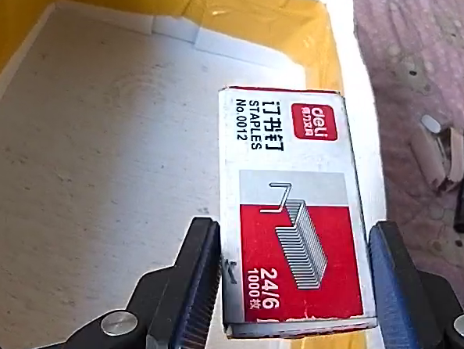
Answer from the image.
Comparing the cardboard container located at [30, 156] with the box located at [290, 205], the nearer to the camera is the box.
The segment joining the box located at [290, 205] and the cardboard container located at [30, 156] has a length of 24 cm.
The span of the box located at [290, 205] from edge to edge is 4 cm.
